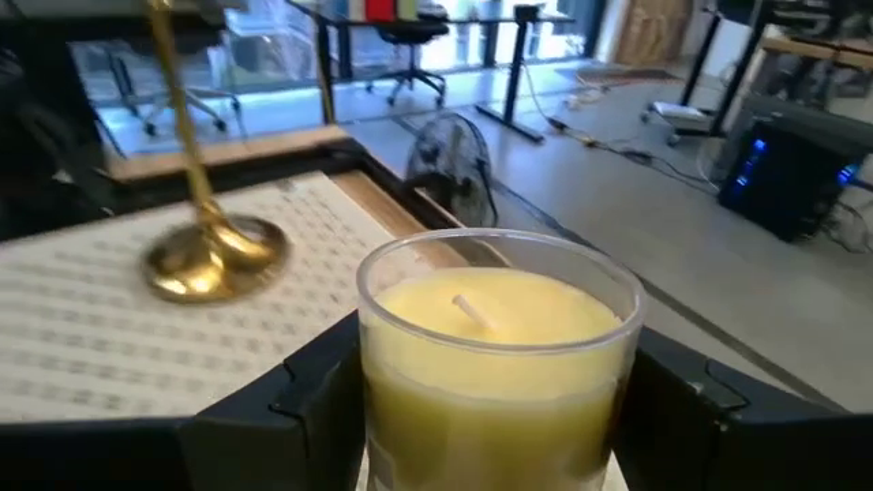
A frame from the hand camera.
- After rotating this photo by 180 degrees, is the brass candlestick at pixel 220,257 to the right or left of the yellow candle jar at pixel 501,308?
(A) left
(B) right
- B
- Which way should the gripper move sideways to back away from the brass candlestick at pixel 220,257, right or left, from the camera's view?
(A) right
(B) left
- A
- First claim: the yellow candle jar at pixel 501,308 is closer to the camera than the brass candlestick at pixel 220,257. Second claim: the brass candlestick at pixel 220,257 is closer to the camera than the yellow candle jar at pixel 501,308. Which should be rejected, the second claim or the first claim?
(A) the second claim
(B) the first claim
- A
